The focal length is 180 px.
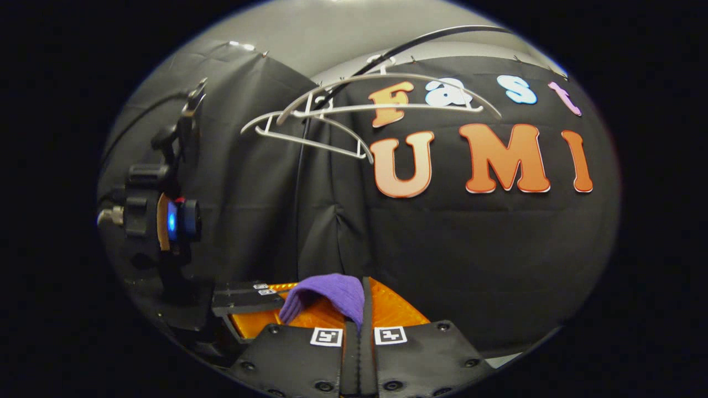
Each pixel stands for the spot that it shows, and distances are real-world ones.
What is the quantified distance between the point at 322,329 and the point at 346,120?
1154 millimetres

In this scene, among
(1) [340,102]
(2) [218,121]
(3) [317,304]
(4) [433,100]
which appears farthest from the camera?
(1) [340,102]

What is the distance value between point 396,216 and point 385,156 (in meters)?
0.337

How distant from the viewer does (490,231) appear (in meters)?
0.529

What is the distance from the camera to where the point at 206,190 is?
1.700 feet

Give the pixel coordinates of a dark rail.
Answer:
[421,40]

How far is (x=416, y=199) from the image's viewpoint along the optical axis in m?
0.738

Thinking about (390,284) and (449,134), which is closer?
(449,134)

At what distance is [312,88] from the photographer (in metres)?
0.931

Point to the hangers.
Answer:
[342, 110]

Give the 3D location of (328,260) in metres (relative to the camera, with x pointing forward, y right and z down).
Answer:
(0.907, -0.146, 0.345)

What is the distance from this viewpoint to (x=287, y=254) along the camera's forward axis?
789 millimetres

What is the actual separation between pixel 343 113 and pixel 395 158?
55.3 cm

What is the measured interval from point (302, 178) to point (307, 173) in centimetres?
4.2

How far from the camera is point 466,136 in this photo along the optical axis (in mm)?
588

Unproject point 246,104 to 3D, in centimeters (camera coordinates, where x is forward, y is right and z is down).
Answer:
(61.1, -52.2, -54.1)

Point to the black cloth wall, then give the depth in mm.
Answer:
[470, 248], 569 mm

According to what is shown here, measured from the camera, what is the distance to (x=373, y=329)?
0.069m

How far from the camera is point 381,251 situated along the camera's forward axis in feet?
2.681

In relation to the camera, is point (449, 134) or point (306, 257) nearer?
point (449, 134)
